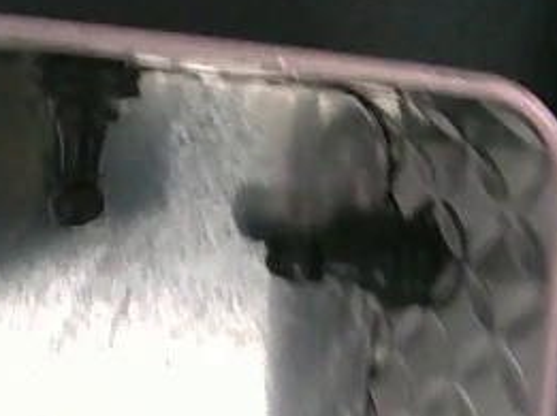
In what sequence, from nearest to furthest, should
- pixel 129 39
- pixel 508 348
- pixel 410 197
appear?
1. pixel 129 39
2. pixel 508 348
3. pixel 410 197

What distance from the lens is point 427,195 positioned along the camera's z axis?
13.2cm

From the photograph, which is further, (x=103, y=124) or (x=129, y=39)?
(x=103, y=124)

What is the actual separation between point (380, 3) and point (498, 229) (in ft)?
0.163

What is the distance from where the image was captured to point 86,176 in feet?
0.422

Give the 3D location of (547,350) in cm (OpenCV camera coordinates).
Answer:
(3.3, 1.8, 11.0)

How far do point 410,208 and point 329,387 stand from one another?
3.7 centimetres

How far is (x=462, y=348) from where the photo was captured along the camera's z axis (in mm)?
125

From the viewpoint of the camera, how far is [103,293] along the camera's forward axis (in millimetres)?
135

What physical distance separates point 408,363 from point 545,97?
0.057 meters

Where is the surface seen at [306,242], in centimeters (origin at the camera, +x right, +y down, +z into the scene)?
(0.4, 0.6, 14.4)

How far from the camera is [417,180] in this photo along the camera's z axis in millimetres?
135

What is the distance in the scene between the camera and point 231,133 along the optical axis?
139 millimetres

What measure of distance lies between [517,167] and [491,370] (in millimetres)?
28

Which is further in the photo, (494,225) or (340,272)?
(340,272)

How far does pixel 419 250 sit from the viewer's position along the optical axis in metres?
0.131

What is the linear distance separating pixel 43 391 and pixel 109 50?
6.8cm

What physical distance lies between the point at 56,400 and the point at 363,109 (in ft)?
0.234

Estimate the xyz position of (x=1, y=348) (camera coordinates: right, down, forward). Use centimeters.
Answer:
(-4.4, 2.2, 13.0)

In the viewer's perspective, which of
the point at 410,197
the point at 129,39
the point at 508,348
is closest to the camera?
the point at 129,39

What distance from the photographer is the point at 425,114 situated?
0.425ft

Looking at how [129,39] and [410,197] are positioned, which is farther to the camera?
[410,197]

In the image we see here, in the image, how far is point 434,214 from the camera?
0.429 feet
